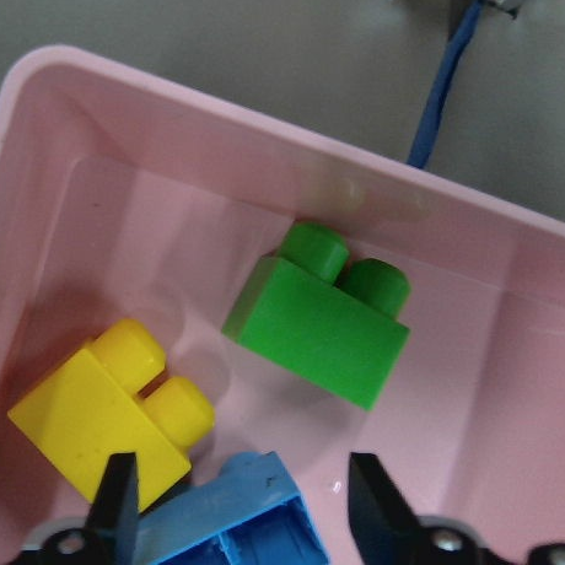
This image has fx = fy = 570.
the yellow block horizontal offset from tool tip (m; count right as positive):
-0.059
